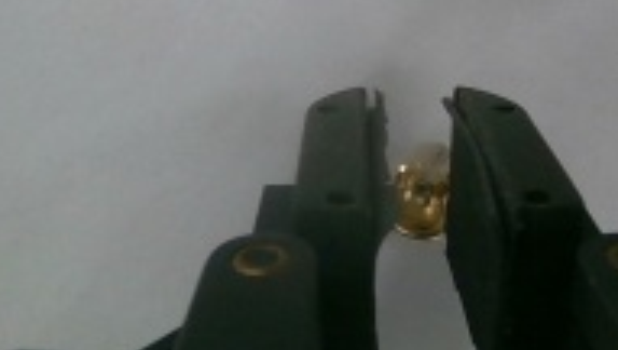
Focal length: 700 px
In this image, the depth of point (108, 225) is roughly 116 mm.
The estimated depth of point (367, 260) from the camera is 75 mm.
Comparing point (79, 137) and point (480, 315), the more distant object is point (79, 137).
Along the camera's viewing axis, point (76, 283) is 117 mm out.
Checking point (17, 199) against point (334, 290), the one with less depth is point (334, 290).
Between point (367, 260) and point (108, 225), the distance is 56 mm.
